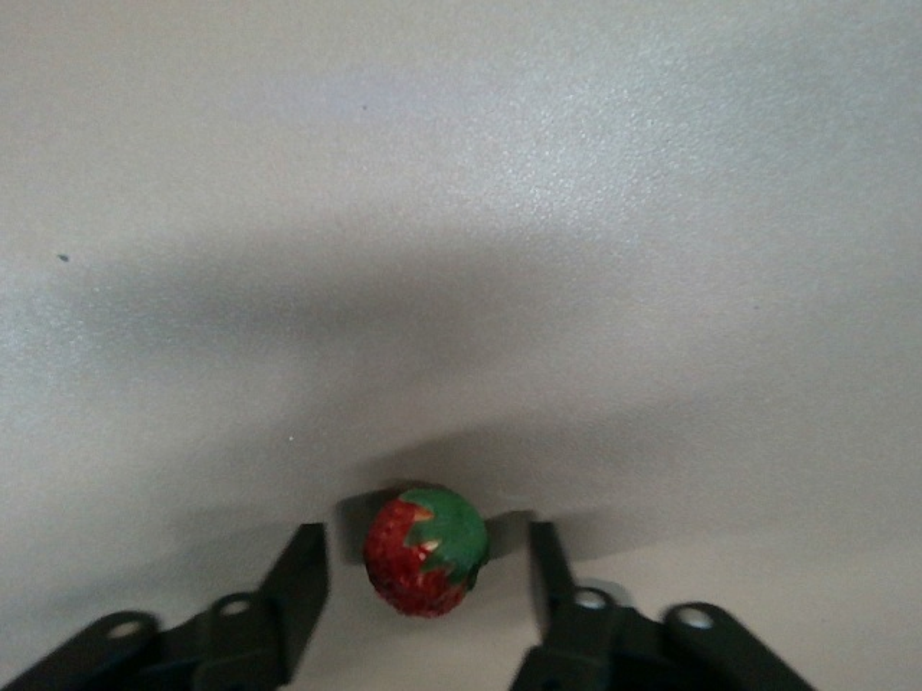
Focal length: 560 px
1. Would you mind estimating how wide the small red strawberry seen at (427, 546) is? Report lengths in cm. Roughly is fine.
3cm
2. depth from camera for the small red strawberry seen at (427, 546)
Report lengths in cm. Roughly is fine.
14cm
